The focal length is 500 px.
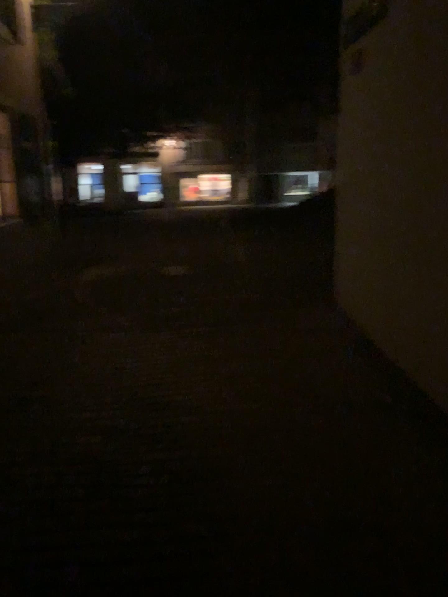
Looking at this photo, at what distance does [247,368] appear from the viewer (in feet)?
12.3

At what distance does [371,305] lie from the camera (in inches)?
139

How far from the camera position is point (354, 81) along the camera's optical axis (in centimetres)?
373

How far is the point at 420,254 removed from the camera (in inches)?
107

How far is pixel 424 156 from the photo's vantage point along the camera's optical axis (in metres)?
2.64

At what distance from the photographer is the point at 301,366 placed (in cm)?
372

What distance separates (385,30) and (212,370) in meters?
2.54

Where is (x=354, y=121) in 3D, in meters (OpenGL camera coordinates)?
(1.00, 1.30, -3.81)

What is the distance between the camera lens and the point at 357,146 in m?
3.81

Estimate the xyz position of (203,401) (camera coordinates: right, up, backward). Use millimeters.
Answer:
(-131, -713, -3270)

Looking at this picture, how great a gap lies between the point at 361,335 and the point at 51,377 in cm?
246

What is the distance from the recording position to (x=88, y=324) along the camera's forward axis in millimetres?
4812

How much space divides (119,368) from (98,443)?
3.46 ft

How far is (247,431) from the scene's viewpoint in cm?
286

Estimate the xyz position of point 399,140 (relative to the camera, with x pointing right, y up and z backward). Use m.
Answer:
(1.04, 0.90, -2.95)

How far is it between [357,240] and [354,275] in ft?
0.92
